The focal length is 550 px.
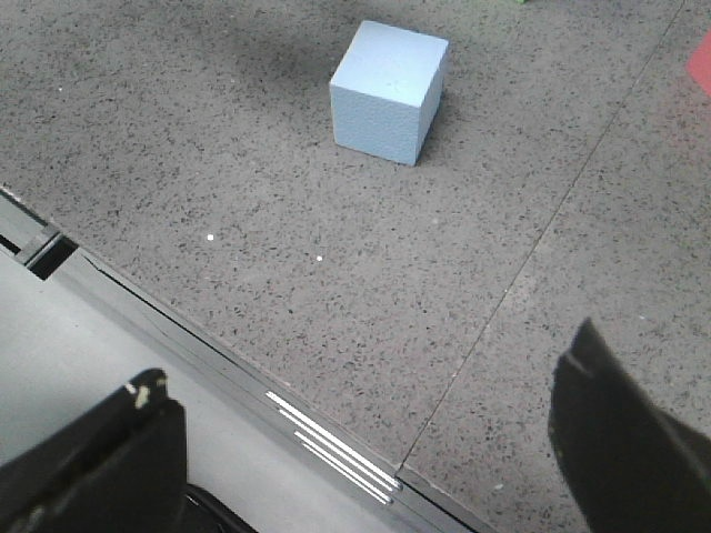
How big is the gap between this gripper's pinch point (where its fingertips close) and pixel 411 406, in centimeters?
19.8

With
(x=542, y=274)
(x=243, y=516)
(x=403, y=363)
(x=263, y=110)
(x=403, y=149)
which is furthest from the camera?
(x=243, y=516)

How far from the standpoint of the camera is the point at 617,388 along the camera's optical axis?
0.317 ft

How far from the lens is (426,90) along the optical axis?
0.33 metres

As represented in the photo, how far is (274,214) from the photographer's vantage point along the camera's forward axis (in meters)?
0.36

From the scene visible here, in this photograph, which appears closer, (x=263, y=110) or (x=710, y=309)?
(x=710, y=309)

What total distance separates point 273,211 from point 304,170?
0.126 ft

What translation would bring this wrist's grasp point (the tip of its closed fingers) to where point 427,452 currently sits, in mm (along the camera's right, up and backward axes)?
(37, -74, -177)

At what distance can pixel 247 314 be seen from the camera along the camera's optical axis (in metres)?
0.33

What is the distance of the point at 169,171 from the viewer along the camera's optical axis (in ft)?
1.25

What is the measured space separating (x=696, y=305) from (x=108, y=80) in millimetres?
434

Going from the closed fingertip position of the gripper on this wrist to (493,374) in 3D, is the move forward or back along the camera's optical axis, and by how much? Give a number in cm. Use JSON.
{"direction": "forward", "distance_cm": 19.5}

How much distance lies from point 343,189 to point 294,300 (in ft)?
0.28

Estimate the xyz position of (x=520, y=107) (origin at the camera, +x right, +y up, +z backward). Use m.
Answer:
(0.123, 0.107, -0.402)

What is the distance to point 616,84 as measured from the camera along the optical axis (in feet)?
1.34

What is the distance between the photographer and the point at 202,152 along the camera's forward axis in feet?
1.27

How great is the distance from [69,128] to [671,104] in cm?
43.7

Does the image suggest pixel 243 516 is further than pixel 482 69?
Yes

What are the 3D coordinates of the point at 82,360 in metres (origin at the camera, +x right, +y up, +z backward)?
(-0.537, -0.213, -1.100)

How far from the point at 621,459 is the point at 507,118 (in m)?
0.34

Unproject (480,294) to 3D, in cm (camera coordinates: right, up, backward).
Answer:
(7.9, -2.5, -33.5)

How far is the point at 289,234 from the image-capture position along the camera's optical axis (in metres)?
0.36

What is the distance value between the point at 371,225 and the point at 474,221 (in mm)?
68

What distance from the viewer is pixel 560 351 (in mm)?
318

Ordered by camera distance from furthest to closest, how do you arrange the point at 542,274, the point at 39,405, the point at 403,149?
the point at 39,405 → the point at 403,149 → the point at 542,274

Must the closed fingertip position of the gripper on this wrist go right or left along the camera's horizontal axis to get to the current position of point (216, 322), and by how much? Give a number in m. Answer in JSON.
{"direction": "left", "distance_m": 0.085}

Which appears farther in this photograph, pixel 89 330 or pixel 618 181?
pixel 89 330
